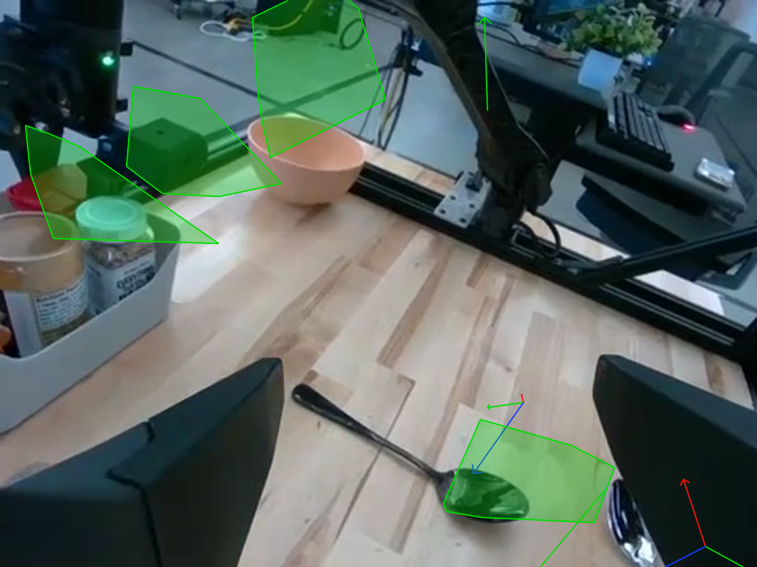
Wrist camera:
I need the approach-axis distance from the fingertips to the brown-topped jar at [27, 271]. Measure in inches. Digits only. 8
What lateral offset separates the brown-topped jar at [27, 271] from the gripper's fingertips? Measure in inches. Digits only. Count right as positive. -9
